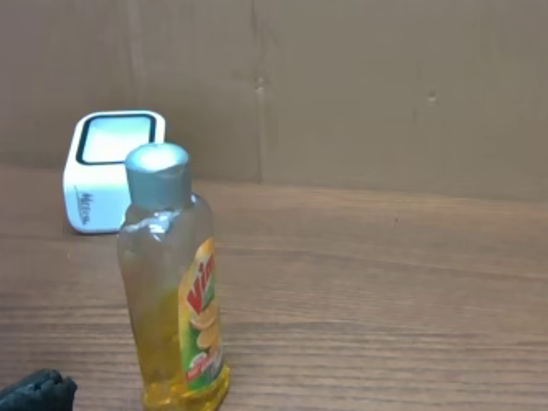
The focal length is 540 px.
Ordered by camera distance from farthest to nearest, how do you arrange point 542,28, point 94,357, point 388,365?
point 542,28 → point 94,357 → point 388,365

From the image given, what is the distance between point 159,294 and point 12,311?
207 millimetres

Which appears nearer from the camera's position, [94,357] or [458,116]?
[94,357]

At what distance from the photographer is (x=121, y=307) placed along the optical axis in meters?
0.440

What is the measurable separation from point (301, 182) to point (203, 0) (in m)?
0.227

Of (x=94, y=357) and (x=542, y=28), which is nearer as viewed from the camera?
(x=94, y=357)

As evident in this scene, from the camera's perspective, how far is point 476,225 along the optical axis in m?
0.540

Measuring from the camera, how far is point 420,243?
512 millimetres

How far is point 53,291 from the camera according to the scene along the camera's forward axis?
464 millimetres

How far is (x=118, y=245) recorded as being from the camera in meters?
0.299

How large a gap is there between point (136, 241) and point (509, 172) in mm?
448

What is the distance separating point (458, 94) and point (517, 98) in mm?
63

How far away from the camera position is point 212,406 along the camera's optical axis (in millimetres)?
329

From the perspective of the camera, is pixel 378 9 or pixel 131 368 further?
pixel 378 9

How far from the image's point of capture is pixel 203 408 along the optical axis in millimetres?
324

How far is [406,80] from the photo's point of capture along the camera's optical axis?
0.564 meters

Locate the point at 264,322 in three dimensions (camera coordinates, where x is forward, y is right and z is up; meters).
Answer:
(0.412, -0.006, -0.089)

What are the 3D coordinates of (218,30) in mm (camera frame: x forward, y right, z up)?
(595, -58, 190)

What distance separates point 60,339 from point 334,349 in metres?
0.196

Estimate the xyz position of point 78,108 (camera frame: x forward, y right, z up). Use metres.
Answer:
(0.682, -0.231, 0.117)

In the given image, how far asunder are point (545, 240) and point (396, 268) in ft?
0.544

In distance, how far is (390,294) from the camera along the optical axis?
0.437m

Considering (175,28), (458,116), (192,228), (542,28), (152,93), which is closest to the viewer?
(192,228)
